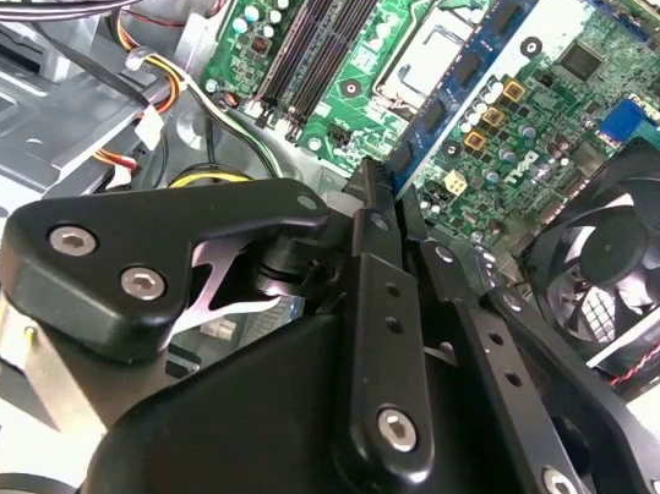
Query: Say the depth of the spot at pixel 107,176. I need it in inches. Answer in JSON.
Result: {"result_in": 11}
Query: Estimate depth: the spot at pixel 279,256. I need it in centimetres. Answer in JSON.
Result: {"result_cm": 11}
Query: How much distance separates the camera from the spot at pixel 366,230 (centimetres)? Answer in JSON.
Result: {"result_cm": 12}
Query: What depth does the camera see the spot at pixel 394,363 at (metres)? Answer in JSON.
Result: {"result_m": 0.08}
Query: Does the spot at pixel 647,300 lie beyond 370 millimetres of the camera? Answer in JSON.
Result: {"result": false}
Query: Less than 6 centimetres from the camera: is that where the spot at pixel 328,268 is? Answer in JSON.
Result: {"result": false}
